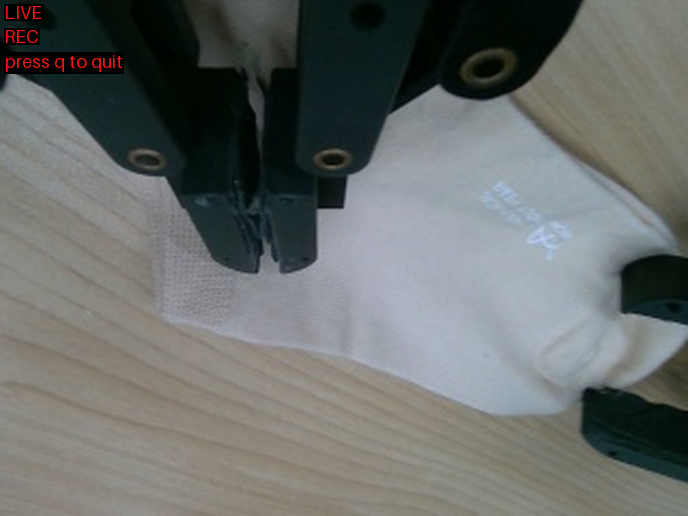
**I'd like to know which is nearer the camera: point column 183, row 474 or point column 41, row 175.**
point column 41, row 175

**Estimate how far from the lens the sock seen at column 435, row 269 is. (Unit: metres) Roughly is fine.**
0.13 m

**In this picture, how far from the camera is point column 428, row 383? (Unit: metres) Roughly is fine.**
0.16 m

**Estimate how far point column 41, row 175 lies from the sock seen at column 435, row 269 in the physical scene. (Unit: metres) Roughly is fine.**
0.10 m

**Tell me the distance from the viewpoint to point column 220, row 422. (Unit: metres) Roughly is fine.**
0.15 m

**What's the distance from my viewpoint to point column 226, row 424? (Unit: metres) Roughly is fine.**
0.15 m

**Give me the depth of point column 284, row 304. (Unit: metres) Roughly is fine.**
0.11 m

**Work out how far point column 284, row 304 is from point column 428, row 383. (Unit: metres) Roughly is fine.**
0.07 m

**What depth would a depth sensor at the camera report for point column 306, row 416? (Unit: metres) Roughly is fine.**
0.16 m

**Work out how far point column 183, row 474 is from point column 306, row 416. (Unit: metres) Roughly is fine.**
0.05 m

